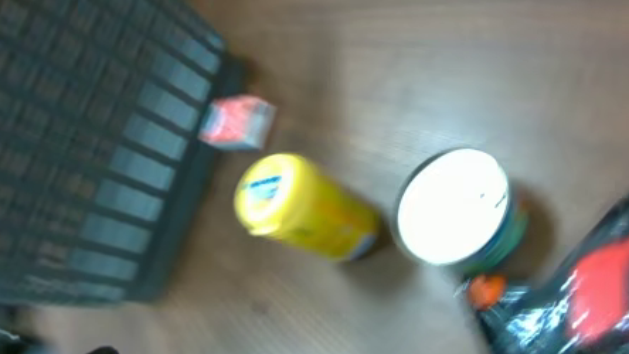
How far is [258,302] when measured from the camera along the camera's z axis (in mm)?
409

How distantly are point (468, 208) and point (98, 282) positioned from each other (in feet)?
1.250

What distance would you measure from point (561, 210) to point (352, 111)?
8.35 inches

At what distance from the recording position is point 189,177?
531 millimetres

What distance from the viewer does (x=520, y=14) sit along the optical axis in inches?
13.24

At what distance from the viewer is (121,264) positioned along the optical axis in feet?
1.596

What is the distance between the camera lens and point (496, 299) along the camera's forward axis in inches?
9.67

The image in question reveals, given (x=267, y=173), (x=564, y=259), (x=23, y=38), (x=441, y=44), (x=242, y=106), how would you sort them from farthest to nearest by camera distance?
(x=242, y=106) → (x=23, y=38) → (x=441, y=44) → (x=267, y=173) → (x=564, y=259)

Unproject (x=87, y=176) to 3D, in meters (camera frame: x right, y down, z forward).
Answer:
(-0.215, 0.000, 0.452)

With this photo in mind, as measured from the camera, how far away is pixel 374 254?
1.124ft

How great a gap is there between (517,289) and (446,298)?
2.30 inches

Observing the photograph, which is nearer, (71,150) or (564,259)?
(564,259)

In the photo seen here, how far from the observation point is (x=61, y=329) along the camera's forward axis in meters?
0.670

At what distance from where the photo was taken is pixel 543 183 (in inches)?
10.85

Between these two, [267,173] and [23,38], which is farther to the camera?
[23,38]

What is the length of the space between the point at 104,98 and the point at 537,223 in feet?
1.308

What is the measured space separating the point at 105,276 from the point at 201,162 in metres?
0.159

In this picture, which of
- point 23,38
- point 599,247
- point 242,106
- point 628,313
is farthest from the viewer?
point 242,106

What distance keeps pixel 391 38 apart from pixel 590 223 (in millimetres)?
247

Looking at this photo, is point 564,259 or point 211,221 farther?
point 211,221

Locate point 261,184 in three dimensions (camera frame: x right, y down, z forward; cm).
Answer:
(-3.5, 0.6, 30.8)

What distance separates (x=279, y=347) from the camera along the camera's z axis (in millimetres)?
372

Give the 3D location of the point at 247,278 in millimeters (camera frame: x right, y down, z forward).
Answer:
(-62, 95, 432)
